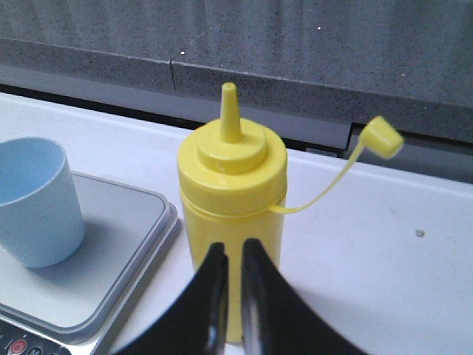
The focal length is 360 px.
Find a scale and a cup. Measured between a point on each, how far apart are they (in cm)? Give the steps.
Scale: at (68, 307), depth ≈ 26.7 cm
Cup: at (41, 223), depth ≈ 25.3 cm
Offset in the image plane ≈ 6.4 cm
Depth offset = 26.7 - 25.3 = 1.4 cm
Distance = sqrt(offset in the image plane^2 + depth offset^2) = sqrt(6.4^2 + 1.4^2) = 6.6 cm
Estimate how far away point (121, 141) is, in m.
0.486
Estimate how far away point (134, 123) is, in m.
0.516
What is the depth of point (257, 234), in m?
0.206
